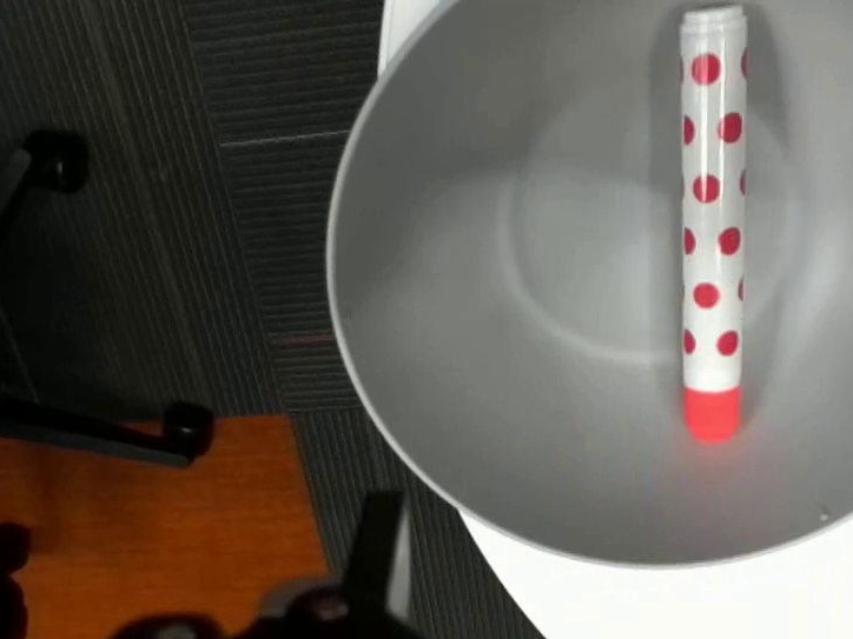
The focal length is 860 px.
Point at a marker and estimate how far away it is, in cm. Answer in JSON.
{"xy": [712, 237], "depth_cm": 25.5}
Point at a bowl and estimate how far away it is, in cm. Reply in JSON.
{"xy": [445, 271], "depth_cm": 26.8}
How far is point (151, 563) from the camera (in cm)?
128.6
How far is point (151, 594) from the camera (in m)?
1.316
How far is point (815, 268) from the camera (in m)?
0.270
